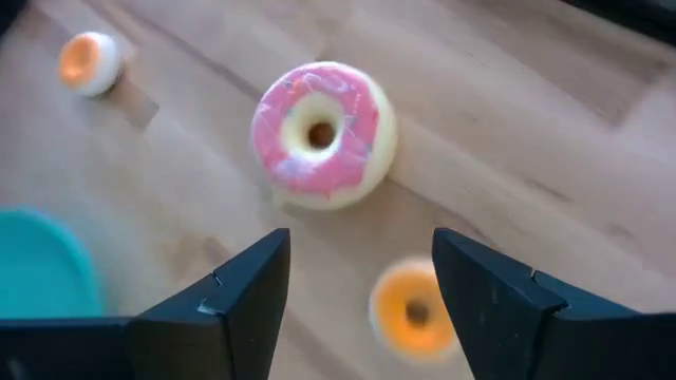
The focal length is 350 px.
Operator: how far is the tiny orange donut at x=415, y=310 off the gripper line vertically in the hand cam
Give it in m. Tell me briefly.
Robot: About 0.059 m down.
Operator: How much farther forward along the approach axis is the pink-iced donut at x=321, y=133 than the fingertips in m? Tell me briefly.
Robot: 0.099 m in the pointing direction.
Operator: If the hand keeps moving straight where it points, how far until the fingertips are level with the tiny orange donut at x=415, y=310 in m? Tell me briefly.
Robot: 0.040 m along the approach axis.
